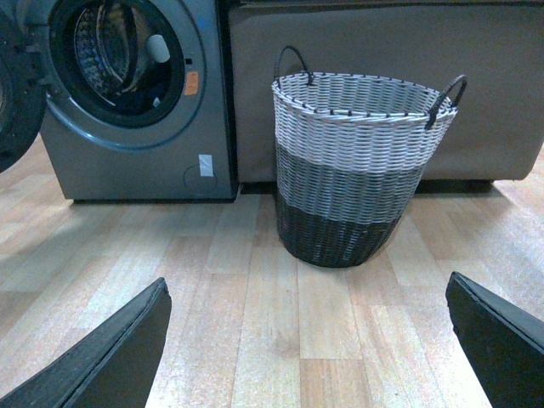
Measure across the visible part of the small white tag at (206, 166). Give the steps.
True span ≈ 7.0 cm
Opposite edges: (205, 155), (207, 176)
Span in the image = sqrt((207 - 205)^2 + (176 - 155)^2) = 21 px
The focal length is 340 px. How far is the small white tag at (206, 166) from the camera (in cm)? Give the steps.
Depth = focal length * true span / span in the image = 340 * 7.0 / 21 = 113.3 cm
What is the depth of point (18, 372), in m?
0.639
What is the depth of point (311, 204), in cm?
81.1
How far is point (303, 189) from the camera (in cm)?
80.0
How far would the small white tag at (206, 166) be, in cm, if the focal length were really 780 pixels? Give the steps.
Depth = focal length * true span / span in the image = 780 * 7.0 / 21 = 260.0 cm
